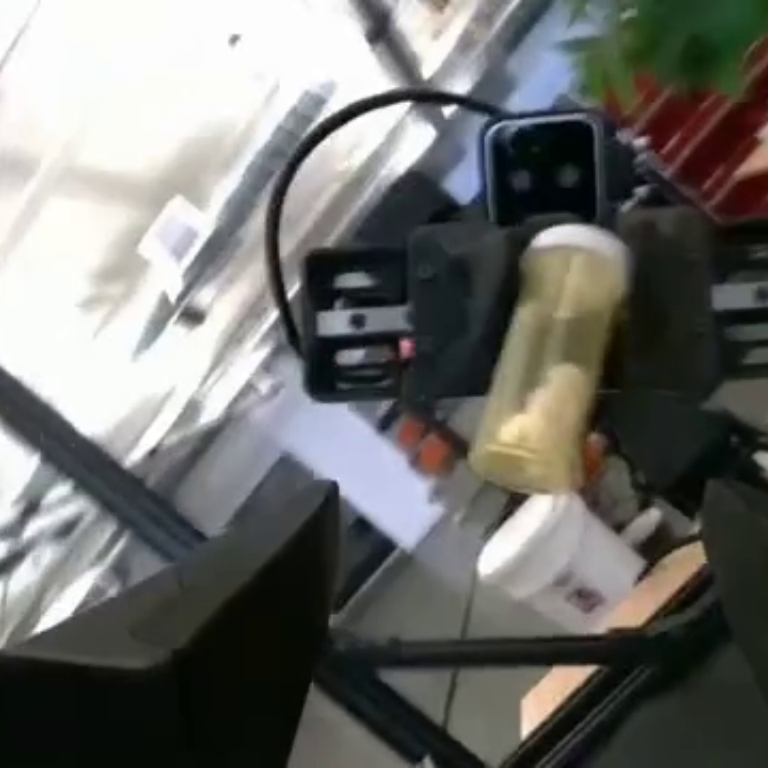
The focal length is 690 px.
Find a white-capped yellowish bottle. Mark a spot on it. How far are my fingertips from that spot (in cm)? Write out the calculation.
Where the fingertips would meet: pixel (520, 504), depth ≈ 10.9 cm
White-capped yellowish bottle: pixel (574, 259), depth ≈ 17.4 cm
Forward = object depth − fingertip depth = 17.4 − 10.9 = 6.5 cm
Right of the fingertips ≈ 2.0 cm
Down from the fingertips ≈ -5.1 cm
Total distance = √(forward² + right² + down²) = √(6.5² + 2.0² + (-5.1)²) = 8.5 cm
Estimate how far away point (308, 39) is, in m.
3.574
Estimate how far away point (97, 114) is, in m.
3.000
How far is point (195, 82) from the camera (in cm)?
328.0
